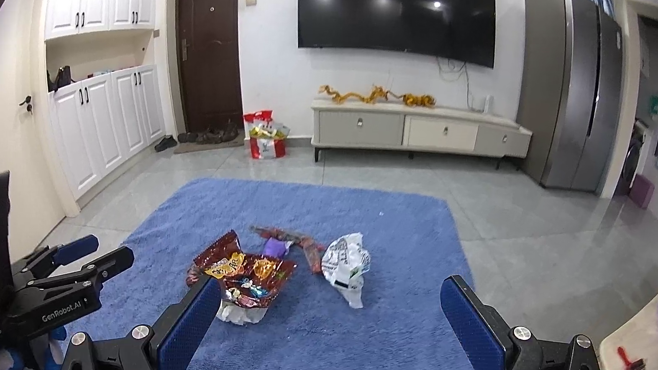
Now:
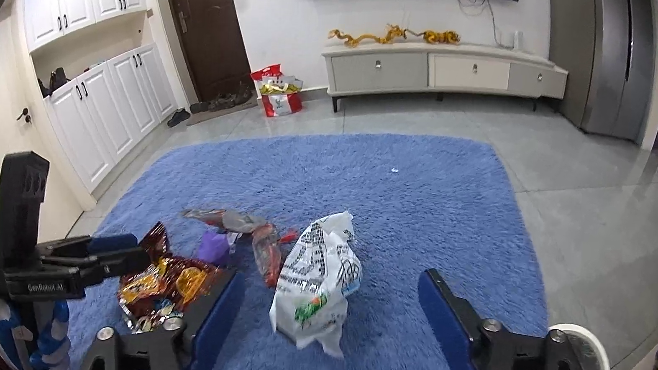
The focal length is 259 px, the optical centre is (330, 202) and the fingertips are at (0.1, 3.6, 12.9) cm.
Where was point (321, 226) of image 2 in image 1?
[345, 240]
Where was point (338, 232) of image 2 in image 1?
[354, 244]
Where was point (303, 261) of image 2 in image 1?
[333, 259]
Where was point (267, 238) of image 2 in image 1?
[311, 245]
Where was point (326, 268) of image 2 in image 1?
[348, 262]
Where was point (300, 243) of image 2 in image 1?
[329, 250]
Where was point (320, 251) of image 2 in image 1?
[344, 253]
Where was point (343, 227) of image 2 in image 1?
[356, 242]
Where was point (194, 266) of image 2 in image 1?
[265, 258]
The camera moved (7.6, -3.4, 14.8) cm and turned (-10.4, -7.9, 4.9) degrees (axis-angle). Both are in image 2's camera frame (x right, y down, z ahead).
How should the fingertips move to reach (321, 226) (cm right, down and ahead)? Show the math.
In image 1: (345, 240)
Lens distortion: small
Without the rotation = (345, 240) rotated by (10.4, 7.9, -4.9) degrees = (382, 190)
Parallax in x = 382 - 321 = 61 px
Pixels from centre = 382 - 330 = 52 px
Depth = (focal length · move right - pixels from centre · move ahead) / parallax = (259 · 7.6 - 52 · 14.8) / 61 = (1968.4 - 769.6) / 61 = 1198.8 / 61 = 19.7 cm
Right of the camera = (x - centre x) · depth / focal length = (321 - 330) · 19.7 / 259 = -0.7 cm
Down from the camera = (y - centre y) · depth / focal length = (226 - 202) · 19.7 / 259 = 1.8 cm
From the fingertips = (right, down, depth) - fingertips = (-0.7, 1.8, 19.7) - (0.1, 3.6, 12.9) = (-0.8, -1.8, 6.8) cm
Would the fingertips close on that exact spot? no
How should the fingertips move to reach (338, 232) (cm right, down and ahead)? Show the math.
In image 1: (354, 244)
Lens distortion: small
Without the rotation = (354, 244) rotated by (10.4, 7.9, -4.9) degrees = (392, 193)
Parallax in x = 392 - 338 = 54 px
Pixels from centre = 392 - 330 = 62 px
Depth = (focal length · move right - pixels from centre · move ahead) / parallax = (259 · 7.6 - 62 · 14.8) / 54 = (1968.4 - 917.6) / 54 = 1050.8 / 54 = 19.5 cm
Right of the camera = (x - centre x) · depth / focal length = (338 - 330) · 19.5 / 259 = 0.6 cm
Down from the camera = (y - centre y) · depth / focal length = (232 - 202) · 19.5 / 259 = 2.3 cm
From the fingertips = (right, down, depth) - fingertips = (0.6, 2.3, 19.5) - (0.1, 3.6, 12.9) = (0.5, -1.3, 6.6) cm
Would the fingertips close on that exact spot? no
